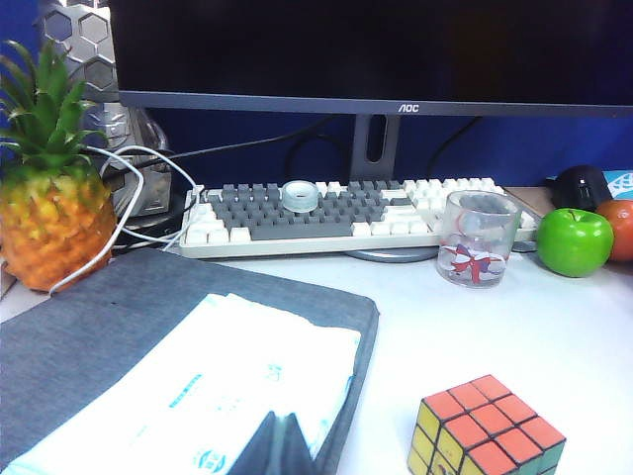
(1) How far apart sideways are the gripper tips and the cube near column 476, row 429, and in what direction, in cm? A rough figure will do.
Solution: Right: 9 centimetres.
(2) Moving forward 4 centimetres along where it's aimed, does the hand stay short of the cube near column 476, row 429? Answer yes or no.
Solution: Yes.
